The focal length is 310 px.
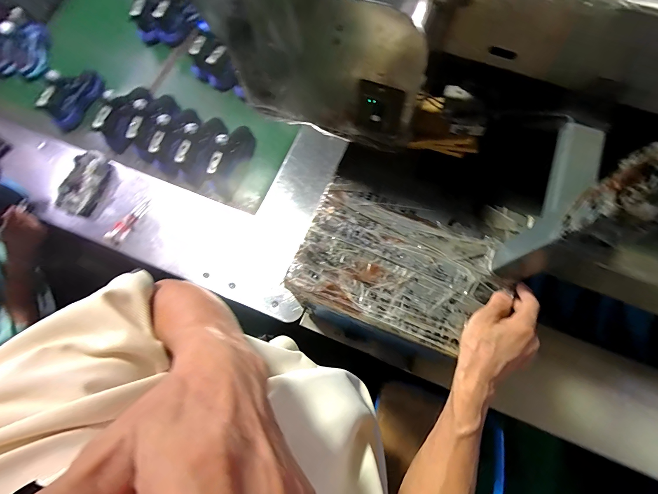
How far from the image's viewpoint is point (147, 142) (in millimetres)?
971

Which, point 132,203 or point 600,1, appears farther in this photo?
point 132,203

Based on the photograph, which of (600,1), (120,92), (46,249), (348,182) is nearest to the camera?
(600,1)

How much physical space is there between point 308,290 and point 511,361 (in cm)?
26.0

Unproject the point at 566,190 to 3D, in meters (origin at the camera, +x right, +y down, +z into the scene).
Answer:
(0.256, -0.061, 0.336)

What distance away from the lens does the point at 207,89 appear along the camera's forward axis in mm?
1070

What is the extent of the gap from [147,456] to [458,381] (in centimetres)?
34.2

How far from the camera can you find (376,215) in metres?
0.469

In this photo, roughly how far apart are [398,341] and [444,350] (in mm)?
381

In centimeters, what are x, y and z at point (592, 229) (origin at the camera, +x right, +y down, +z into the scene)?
(22.4, -1.5, 26.5)

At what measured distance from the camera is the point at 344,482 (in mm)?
289

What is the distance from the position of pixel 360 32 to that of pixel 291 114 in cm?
17.9

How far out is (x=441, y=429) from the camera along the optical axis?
373mm

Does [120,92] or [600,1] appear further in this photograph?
[120,92]

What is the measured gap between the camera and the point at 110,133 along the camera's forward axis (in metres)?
0.978

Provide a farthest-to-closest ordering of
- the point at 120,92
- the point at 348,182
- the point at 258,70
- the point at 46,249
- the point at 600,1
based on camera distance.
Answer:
the point at 120,92, the point at 46,249, the point at 348,182, the point at 258,70, the point at 600,1

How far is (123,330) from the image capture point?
260 mm

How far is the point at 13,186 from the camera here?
3.051 feet

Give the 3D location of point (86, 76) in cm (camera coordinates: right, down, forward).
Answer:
(-74.2, -52.1, 96.1)

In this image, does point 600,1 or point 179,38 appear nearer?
point 600,1

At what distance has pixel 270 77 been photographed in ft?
1.426

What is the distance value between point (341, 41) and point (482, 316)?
358mm

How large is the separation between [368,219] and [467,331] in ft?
0.661
